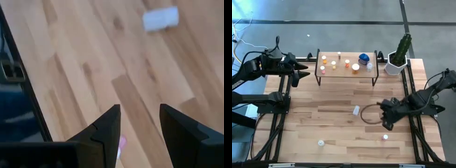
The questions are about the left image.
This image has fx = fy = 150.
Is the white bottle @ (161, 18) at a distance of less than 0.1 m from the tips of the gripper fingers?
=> No.
